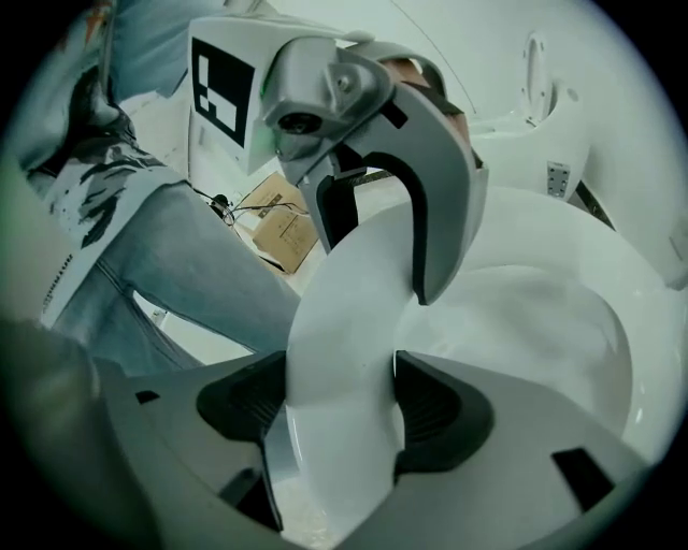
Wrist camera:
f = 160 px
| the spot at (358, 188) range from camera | 73.2 inches |
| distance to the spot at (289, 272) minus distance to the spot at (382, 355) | 49.5 inches |
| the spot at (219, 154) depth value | 101.3 inches |
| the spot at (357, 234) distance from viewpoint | 3.8 inches |
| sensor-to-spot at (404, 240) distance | 3.9 inches |
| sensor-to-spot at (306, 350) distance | 2.9 inches |
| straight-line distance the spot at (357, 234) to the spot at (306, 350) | 2.8 inches |
